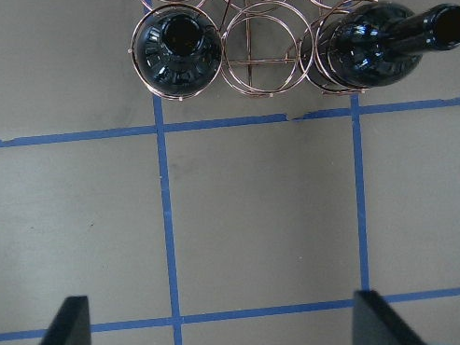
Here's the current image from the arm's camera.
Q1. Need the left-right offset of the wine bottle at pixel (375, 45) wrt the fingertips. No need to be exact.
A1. To line the gripper up with the wine bottle at pixel (375, 45), it needs to move 5 inches to the right.

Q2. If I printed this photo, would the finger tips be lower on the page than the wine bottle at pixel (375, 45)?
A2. Yes.

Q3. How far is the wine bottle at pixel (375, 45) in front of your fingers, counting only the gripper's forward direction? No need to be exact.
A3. Only counting the approach direction, the wine bottle at pixel (375, 45) is forward of the fingertip plane by 8 inches.

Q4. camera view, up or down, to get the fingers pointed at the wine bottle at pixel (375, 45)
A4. To be aimed dead at the wine bottle at pixel (375, 45), I should move in my camera view up.

